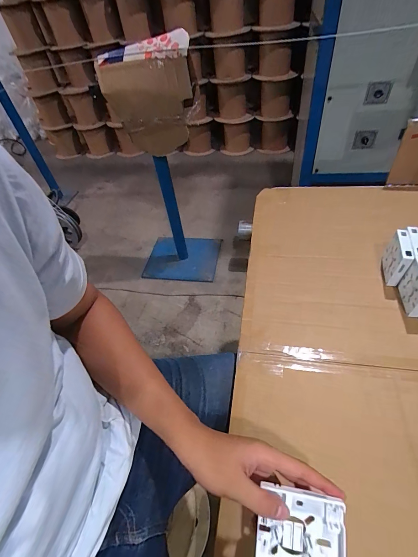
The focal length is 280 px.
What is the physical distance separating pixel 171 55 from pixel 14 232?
3.268ft

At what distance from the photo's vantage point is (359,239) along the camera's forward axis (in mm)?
723

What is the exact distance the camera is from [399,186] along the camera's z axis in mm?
839

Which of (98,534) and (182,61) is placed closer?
(98,534)

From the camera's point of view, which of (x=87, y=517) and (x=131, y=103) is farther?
(x=131, y=103)

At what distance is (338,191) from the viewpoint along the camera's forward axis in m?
0.857

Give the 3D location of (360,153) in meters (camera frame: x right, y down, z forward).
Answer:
(0.698, -0.577, 1.295)

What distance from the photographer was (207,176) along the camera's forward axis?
2441 mm

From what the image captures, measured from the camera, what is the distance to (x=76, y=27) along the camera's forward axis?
6.948 feet

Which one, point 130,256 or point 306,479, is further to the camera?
point 130,256

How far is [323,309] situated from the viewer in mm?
576

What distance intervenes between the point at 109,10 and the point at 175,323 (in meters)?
2.158

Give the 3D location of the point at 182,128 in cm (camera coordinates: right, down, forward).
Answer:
(-10.3, -59.6, 112.2)

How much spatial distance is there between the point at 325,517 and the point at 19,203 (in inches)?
16.54

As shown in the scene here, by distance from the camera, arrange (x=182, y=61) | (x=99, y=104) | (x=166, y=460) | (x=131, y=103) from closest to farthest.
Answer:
(x=166, y=460)
(x=182, y=61)
(x=131, y=103)
(x=99, y=104)

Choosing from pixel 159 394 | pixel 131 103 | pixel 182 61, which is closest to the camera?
pixel 159 394

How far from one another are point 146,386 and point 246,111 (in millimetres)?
2657

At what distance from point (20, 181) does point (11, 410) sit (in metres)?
0.183

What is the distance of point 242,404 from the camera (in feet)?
1.527

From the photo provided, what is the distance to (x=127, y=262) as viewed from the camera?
1.810 m

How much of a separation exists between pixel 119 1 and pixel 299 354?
2487 mm

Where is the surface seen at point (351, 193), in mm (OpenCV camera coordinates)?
(427, -253, 840)

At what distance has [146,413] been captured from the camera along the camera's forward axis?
1.181 ft
